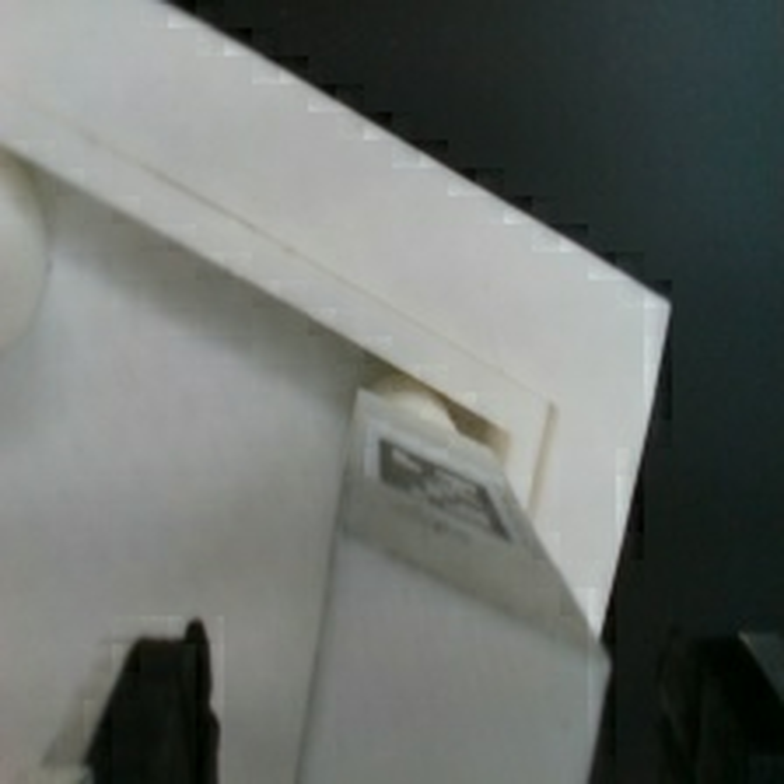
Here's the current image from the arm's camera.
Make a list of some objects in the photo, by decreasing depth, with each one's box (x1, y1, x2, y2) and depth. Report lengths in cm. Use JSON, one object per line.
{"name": "white round object", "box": [0, 150, 49, 350], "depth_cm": 13.2}
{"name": "white round object", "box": [371, 374, 455, 430], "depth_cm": 12.9}

